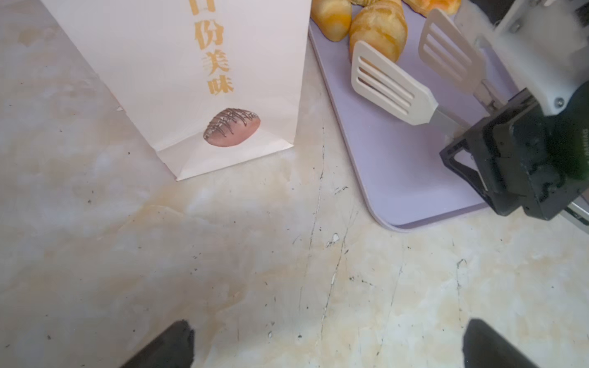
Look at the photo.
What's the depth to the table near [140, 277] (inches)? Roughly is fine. ~9 inches
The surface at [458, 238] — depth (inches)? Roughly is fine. ~10 inches
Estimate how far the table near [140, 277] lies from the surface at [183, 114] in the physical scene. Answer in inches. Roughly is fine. ~5 inches
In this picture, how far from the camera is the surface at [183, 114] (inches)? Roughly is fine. ~7 inches
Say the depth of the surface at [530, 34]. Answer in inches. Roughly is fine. ~6 inches
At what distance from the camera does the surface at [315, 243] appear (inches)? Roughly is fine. ~10 inches
